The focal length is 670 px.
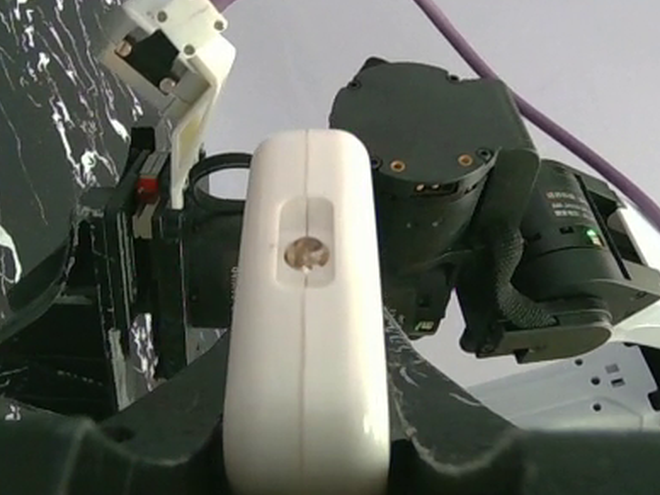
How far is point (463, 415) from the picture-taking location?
0.08 meters

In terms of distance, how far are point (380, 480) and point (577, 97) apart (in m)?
0.77

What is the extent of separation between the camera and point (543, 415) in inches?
18.45

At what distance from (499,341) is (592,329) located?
3.8 centimetres

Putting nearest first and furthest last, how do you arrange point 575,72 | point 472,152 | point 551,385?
point 472,152
point 551,385
point 575,72

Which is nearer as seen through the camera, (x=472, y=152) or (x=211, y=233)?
(x=472, y=152)

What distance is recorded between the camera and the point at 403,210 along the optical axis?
0.21 meters

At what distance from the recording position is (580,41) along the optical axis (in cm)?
74.7

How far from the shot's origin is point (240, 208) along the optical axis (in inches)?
10.78

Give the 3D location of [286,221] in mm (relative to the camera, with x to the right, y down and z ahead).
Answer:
(-5, -3, 80)

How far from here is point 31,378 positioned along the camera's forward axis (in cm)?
26.7

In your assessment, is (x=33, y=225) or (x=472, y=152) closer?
(x=472, y=152)

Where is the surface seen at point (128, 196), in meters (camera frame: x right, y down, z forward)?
(-0.071, -0.018, 0.232)

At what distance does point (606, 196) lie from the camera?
1.002ft

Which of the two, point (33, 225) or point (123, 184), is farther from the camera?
point (33, 225)

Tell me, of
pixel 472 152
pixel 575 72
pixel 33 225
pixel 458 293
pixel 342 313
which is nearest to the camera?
pixel 342 313

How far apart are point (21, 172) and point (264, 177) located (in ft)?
1.21

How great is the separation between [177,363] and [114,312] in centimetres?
4.0

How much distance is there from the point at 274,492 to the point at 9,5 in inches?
18.97

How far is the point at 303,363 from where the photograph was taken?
0.07 meters

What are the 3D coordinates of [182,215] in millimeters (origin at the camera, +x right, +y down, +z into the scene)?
(-54, -12, 241)

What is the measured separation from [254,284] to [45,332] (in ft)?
0.68

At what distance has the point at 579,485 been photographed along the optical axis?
1.30 inches
